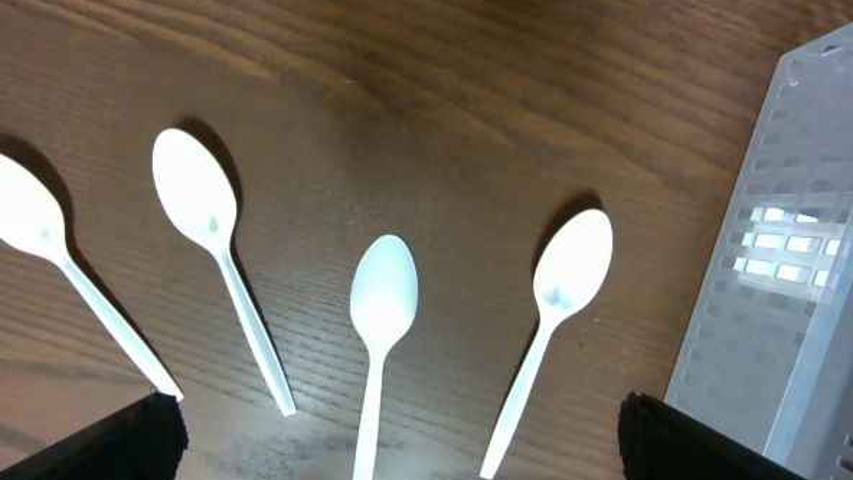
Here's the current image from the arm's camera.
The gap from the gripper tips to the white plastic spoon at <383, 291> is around 0.165 metres.
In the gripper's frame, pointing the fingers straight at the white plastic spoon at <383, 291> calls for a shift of 0.006 metres to the left and 0.060 metres down.
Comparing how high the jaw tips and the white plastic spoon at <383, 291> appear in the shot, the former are lower.
